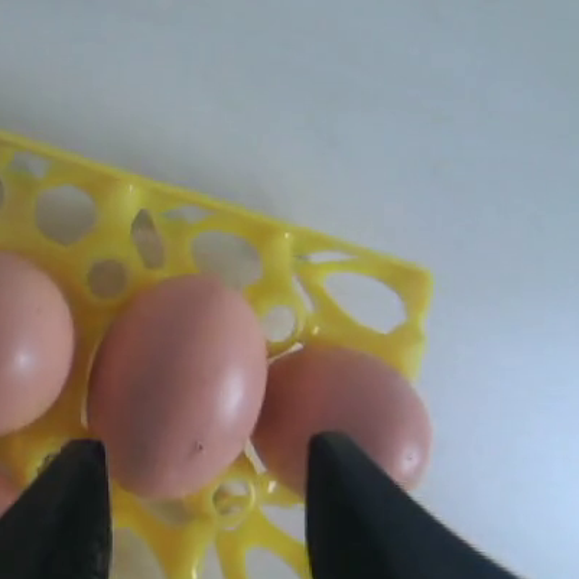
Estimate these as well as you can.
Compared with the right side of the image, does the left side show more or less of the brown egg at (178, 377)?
more
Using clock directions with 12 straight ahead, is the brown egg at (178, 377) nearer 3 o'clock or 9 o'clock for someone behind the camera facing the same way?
9 o'clock
